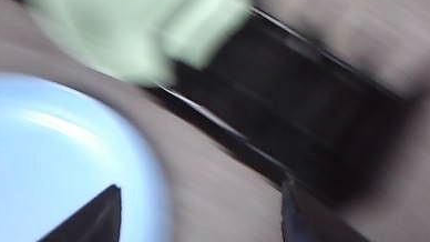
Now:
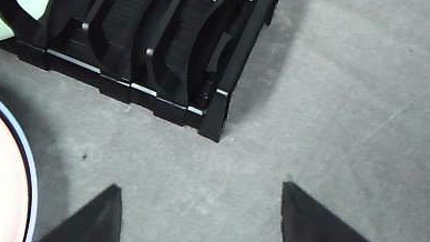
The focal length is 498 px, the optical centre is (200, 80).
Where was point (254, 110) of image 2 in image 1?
[379, 211]
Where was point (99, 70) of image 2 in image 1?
[241, 134]
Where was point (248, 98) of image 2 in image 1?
[375, 197]
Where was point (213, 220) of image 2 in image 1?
out of view
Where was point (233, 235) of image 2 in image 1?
out of view
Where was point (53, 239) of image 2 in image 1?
on the gripper
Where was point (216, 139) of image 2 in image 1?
hidden
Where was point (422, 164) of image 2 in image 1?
out of view
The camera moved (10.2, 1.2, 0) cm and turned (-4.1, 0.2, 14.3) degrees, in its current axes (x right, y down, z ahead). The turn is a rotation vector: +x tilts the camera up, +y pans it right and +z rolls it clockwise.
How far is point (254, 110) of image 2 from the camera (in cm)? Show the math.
In image 1: (379, 211)
Lens distortion: small
Corrected for the turn = (379, 211) rotated by (4.1, -0.2, -14.3) degrees = (397, 127)
Parallax in x = 397 − 254 = 143 px
Pixels from centre = 397 − 200 = 197 px
Depth = (focal length × move right − pixels from centre × move ahead) / parallax = (498 × 10.2 − 197 × 0) / 143 = (5079.6 − 0) / 143 = 5079.6 / 143 = 35.5 cm
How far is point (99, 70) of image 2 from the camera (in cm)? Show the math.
In image 1: (241, 134)
Lens distortion: small
Corrected for the turn = (241, 134) rotated by (4.1, -0.2, -14.3) degrees = (247, 87)
Parallax in x = 247 − 99 = 148 px
Pixels from centre = 247 − 200 = 47 px
Depth = (focal length × move right − pixels from centre × move ahead) / parallax = (498 × 10.2 − 47 × 0) / 148 = (5079.6 − 0) / 148 = 5079.6 / 148 = 34.3 cm
